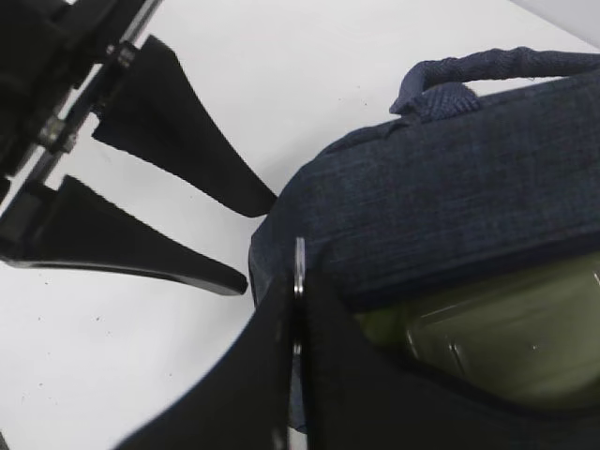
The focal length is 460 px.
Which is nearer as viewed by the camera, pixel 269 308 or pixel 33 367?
pixel 269 308

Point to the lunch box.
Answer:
(487, 329)

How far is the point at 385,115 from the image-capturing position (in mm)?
411

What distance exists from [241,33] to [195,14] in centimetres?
6.2

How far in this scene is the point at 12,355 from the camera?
31.3 centimetres

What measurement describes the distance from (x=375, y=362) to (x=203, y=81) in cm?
41.0

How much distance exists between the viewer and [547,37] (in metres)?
0.454

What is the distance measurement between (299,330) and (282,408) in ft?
0.120

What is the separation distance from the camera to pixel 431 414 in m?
0.064

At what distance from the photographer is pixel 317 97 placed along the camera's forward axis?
0.428m

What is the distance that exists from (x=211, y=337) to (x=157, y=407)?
5.2cm

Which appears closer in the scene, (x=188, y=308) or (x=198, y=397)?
(x=198, y=397)

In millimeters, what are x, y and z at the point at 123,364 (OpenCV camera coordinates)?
(-118, 103, 307)

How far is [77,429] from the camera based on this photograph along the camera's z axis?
0.287 m

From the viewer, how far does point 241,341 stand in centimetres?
8.7

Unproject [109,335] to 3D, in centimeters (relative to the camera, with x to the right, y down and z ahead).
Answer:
(-13.2, 8.7, 31.8)

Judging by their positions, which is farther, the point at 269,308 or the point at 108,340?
the point at 108,340

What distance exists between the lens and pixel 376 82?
1.420 feet
